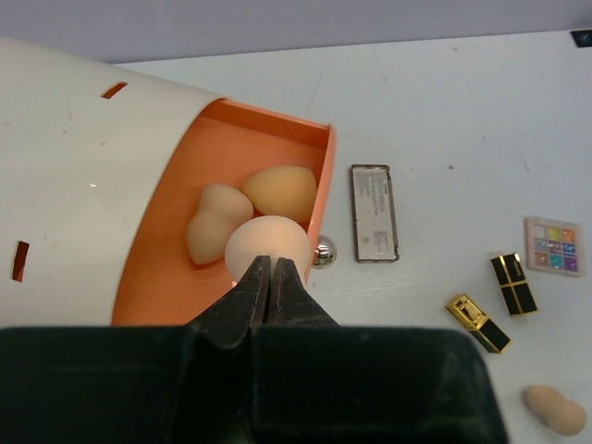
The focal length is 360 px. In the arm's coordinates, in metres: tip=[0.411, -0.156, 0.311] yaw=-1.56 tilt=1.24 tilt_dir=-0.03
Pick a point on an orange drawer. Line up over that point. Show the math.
Orange drawer: at (319, 198)
Spot straight below the gripper: (260, 326)
Gap right in the picture ≈ 0.026 m
Gap up in the picture ≈ 0.048 m
Picture right, in the arm's axes = (cos(yaw), sin(yaw)) = (cos(-1.56), sin(-1.56)) = (0.011, -1.000)
Picture up, in the arm's axes = (-sin(yaw), cos(yaw)) = (1.000, 0.011)
Move = gap right · picture right + gap up · picture up = 0.026 · (0.011, -1.000) + 0.048 · (1.000, 0.011) = (0.048, -0.025) m
New position = tip + move = (0.411, -0.156) + (0.048, -0.025) = (0.459, -0.181) m
Length of the move = √(0.048² + (-0.025)²) = 0.054 m
Lined up to begin with (within 0.02 m)? 0.054 ≥ 0.02, so no
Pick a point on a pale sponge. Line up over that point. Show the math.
Pale sponge: at (269, 242)
Spot straight below the gripper: (260, 326)
Gap right in the picture ≈ -0.003 m
Gap up in the picture ≈ 0.011 m
Picture right, in the arm's axes = (cos(yaw), sin(yaw)) = (cos(-1.56), sin(-1.56)) = (0.011, -1.000)
Picture up, in the arm's axes = (-sin(yaw), cos(yaw)) = (1.000, 0.011)
Move = gap right · picture right + gap up · picture up = -0.003 · (0.011, -1.000) + 0.011 · (1.000, 0.011) = (0.011, 0.003) m
New position = tip + move = (0.411, -0.156) + (0.011, 0.003) = (0.422, -0.153) m
Length of the move = √(0.011² + 0.003²) = 0.011 m
Lined up to begin with (within 0.02 m)? 0.011 < 0.02, so yes
